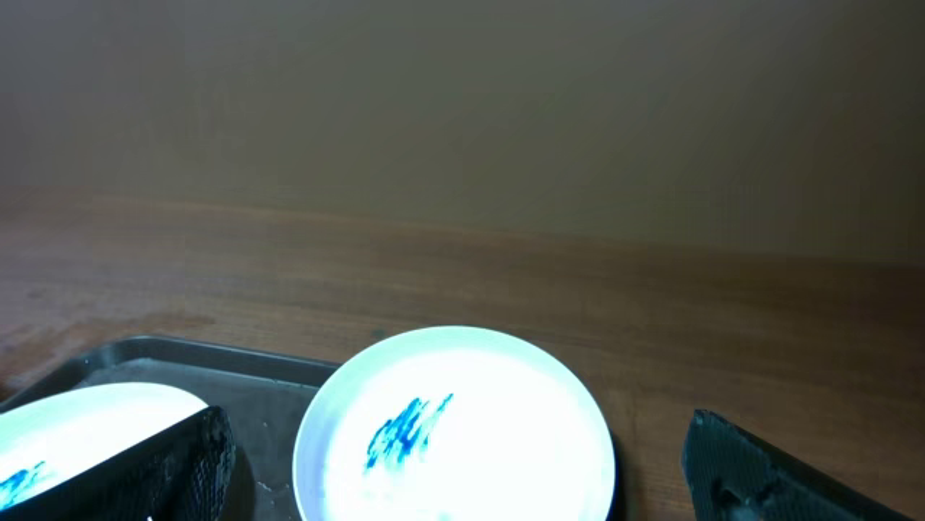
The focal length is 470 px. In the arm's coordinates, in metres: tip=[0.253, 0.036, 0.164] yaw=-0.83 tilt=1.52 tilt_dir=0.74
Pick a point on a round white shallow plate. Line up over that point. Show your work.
Round white shallow plate: at (454, 431)
Spot straight below the gripper: below the image
Error right in the image ≈ 0.003 m
Error up in the image ≈ 0.149 m
Image right, in the arm's axes = (cos(yaw), sin(yaw)) = (cos(-0.83), sin(-0.83)) = (0.675, -0.738)
Image up, in the arm's axes = (-sin(yaw), cos(yaw)) = (0.738, 0.675)
Move = error right × image right + error up × image up = 0.003 × (0.675, -0.738) + 0.149 × (0.738, 0.675) = (0.112, 0.098) m
Target = tip + move = (0.253, 0.036) + (0.112, 0.098) = (0.365, 0.134) m
Distance to move = √(0.112² + 0.098²) = 0.149 m
Lined up already (within 0.02 m)? 0.149 ≥ 0.02, so no
